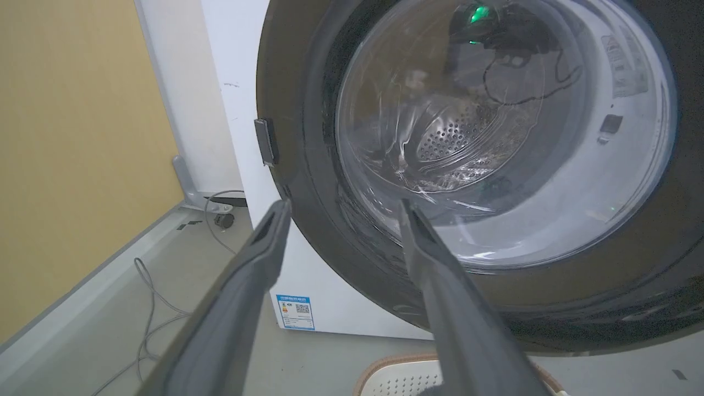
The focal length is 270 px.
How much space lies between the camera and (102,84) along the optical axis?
696 mm

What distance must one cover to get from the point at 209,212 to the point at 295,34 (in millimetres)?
915

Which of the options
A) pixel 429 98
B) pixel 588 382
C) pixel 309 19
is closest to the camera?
pixel 309 19

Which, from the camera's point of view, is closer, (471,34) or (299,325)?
(471,34)

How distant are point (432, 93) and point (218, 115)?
793mm

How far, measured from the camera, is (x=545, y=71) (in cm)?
31.8

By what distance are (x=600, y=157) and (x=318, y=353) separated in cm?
59.9

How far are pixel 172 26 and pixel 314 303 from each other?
90.2cm

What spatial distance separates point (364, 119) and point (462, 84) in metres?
0.137

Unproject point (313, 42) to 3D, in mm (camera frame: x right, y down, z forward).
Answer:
(-38, -161, 286)

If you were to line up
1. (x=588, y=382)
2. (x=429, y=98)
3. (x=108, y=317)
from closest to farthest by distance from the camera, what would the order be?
(x=429, y=98) → (x=588, y=382) → (x=108, y=317)

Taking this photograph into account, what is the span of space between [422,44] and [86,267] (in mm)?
953

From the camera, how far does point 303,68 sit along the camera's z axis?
0.984 feet

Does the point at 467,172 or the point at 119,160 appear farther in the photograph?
the point at 119,160

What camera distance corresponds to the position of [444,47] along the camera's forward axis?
1.062 feet

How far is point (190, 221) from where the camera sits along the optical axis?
1.039 meters

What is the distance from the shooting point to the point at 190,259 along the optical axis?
84.9cm

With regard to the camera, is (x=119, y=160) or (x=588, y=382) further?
(x=119, y=160)

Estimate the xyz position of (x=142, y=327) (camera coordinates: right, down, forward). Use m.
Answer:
(-0.506, 0.335, 0.642)

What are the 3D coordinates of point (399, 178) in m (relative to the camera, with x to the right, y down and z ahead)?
(0.079, -0.020, 0.415)

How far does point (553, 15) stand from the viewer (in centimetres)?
27.9

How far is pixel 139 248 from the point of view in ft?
2.822

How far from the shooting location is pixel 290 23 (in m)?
0.276
